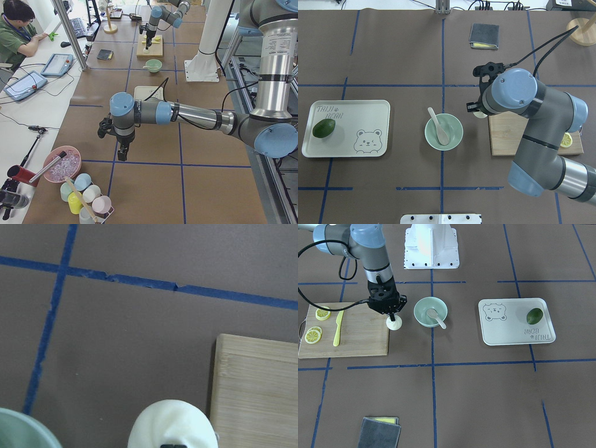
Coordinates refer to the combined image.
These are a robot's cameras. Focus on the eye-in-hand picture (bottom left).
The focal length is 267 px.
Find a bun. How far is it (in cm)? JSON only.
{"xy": [168, 426], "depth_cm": 17.5}
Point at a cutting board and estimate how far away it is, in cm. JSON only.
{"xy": [278, 392], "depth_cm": 25.3}
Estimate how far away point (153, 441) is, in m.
0.173
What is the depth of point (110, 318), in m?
0.288
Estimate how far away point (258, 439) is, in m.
0.244
